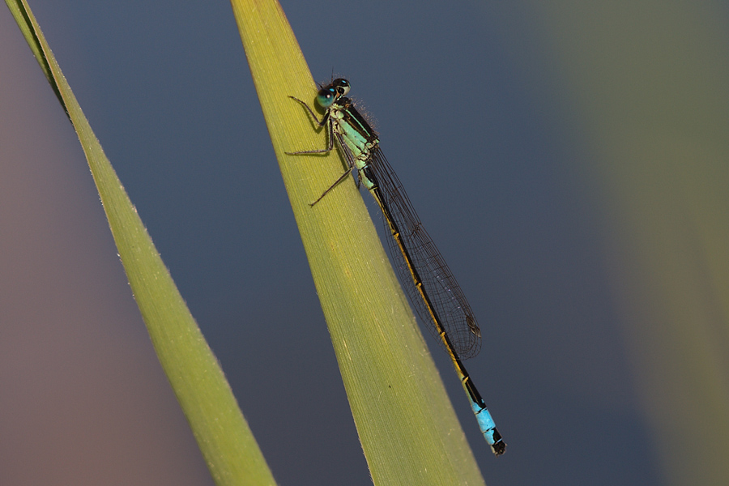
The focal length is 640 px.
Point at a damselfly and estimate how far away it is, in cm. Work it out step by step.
Location: (407, 243)
Edges: (326, 87), (505, 447)
Apparent span = sqrt((505 - 326)^2 + (447 - 87)^2) = 402 px
True span ≈ 3.0 cm
Distance = focal length * true span / apparent span = 640 * 3.0 / 402 = 4.8 cm
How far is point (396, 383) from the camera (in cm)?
3.0
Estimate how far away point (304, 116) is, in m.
0.035
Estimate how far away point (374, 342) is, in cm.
3.0
